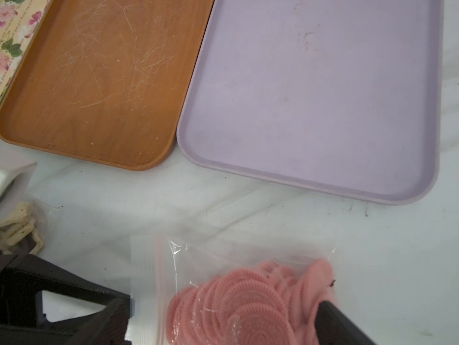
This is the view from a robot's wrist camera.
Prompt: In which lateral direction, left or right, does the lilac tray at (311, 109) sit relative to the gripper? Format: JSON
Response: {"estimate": "right"}

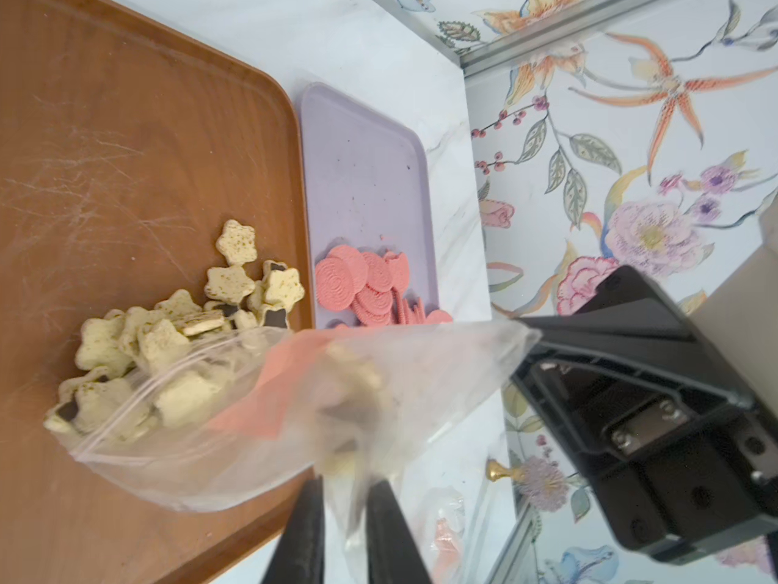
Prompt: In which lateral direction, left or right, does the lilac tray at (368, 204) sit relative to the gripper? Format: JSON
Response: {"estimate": "right"}

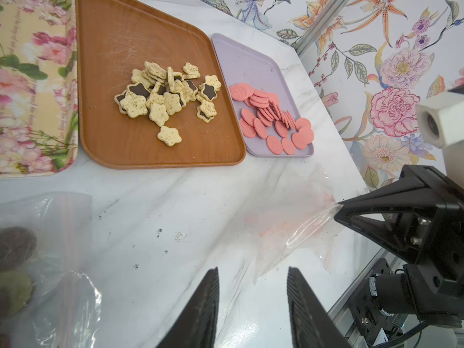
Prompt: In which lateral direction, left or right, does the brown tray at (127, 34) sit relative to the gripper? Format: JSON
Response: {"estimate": "left"}

